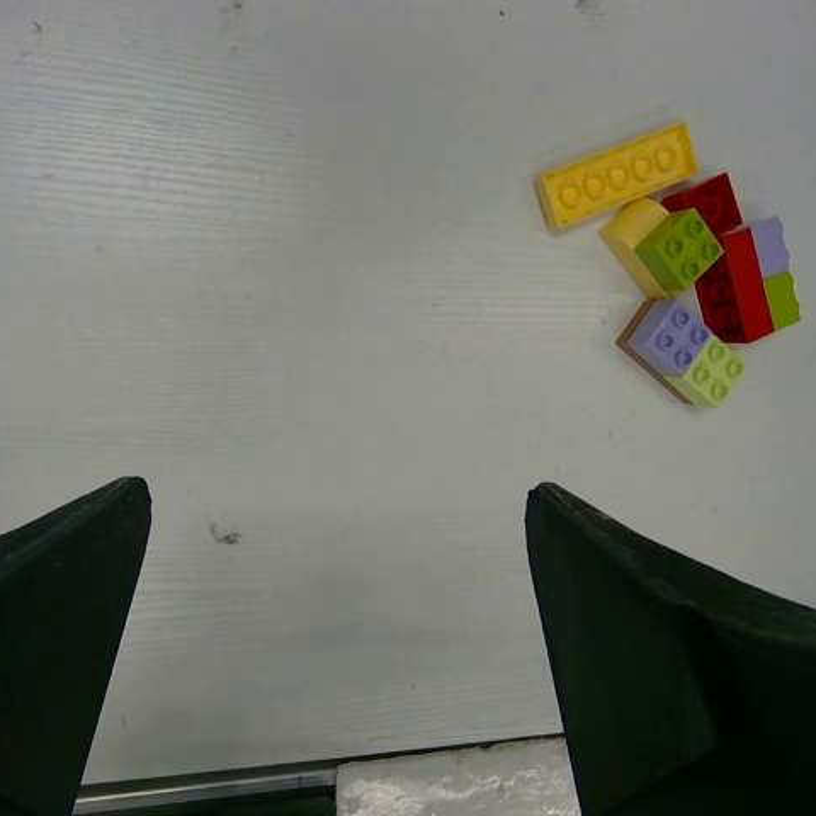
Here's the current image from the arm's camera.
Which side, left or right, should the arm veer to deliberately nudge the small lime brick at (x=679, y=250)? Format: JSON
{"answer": "right"}
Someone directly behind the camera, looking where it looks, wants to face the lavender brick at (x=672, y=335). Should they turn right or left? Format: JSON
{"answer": "right"}
